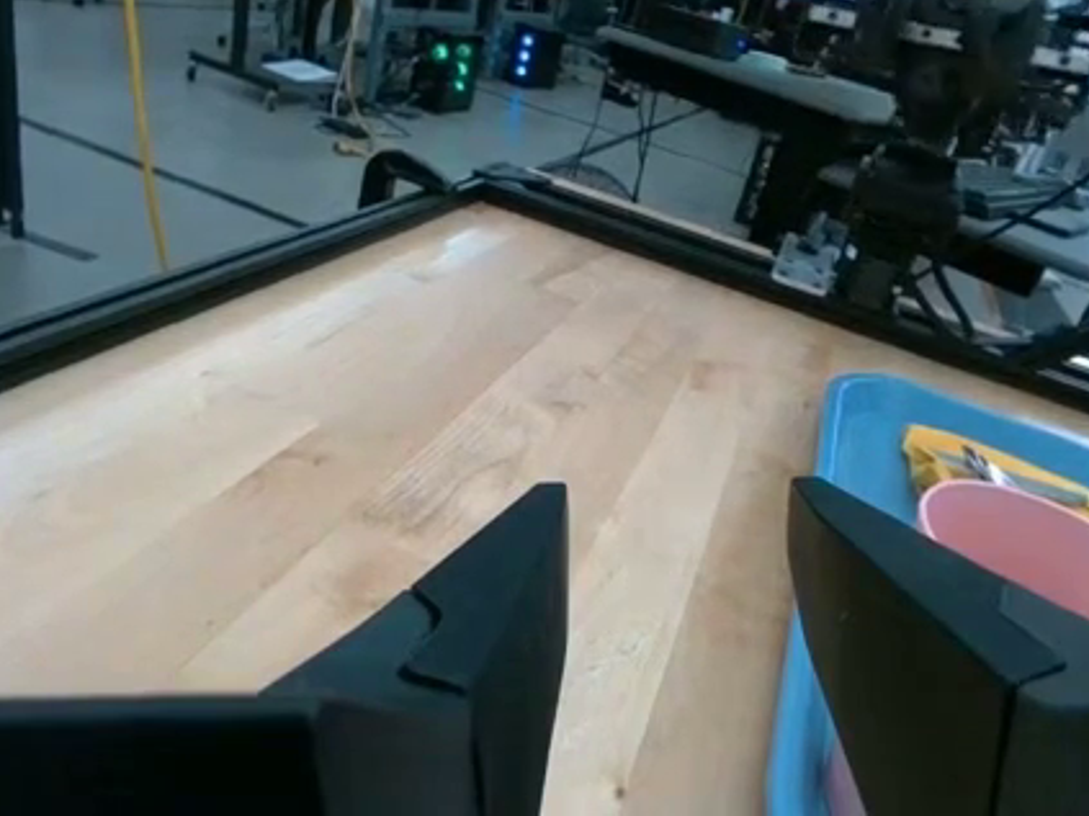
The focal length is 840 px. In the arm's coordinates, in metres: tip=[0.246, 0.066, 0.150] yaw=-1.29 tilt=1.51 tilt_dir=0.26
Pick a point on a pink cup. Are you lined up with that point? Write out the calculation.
Pink cup: pixel (1018, 534)
Going straight down, the gripper lands: below the picture
Error right in the picture ~ 0.152 m
Error up in the picture ~ 0.136 m
Picture right, in the arm's axes = (cos(yaw), sin(yaw)) = (cos(-1.29), sin(-1.29)) = (0.277, -0.961)
Picture up, in the arm's axes = (-sin(yaw), cos(yaw)) = (0.961, 0.277)
Move = error right * picture right + error up * picture up = 0.152 * (0.277, -0.961) + 0.136 * (0.961, 0.277) = (0.173, -0.108) m
New position = tip + move = (0.246, 0.066) + (0.173, -0.108) = (0.419, -0.042) m
Distance to move = sqrt(0.173**2 + (-0.108)**2) = 0.204 m
Lined up (within 0.02 m)? 0.204 >= 0.02, so no
